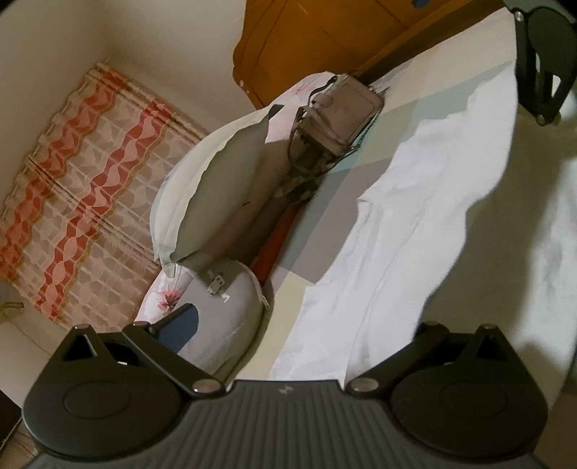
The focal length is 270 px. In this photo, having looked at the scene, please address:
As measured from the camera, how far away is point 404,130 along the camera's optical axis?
16.30 inches

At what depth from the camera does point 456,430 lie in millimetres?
37

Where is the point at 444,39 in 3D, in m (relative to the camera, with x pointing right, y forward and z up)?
(0.435, 0.474, 0.554)

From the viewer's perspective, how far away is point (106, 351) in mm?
66

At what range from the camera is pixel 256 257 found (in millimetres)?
679

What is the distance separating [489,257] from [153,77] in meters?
2.91

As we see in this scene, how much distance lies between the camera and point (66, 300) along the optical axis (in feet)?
6.04

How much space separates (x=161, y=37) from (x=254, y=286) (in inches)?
83.61

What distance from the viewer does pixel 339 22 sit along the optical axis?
0.67 metres

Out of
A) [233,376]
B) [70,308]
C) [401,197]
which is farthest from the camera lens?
[70,308]

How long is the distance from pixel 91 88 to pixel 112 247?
162.5 cm

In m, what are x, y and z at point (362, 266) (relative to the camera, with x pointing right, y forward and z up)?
(0.090, 0.302, -0.028)

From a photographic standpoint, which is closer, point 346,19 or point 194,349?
point 194,349

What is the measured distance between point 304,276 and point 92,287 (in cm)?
234.6

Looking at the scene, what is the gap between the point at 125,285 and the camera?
2043mm

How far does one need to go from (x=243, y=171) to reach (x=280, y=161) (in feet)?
0.49

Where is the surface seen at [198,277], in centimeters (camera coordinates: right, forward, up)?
(-20.5, 60.8, -8.2)

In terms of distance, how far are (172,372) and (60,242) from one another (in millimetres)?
2672

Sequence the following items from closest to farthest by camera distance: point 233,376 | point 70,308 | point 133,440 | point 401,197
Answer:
point 133,440 < point 401,197 < point 233,376 < point 70,308

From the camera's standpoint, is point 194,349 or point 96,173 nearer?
point 194,349

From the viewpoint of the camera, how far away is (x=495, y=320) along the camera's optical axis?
13.5 centimetres

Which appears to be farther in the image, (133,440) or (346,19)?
(346,19)

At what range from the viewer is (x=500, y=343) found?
6.6 cm
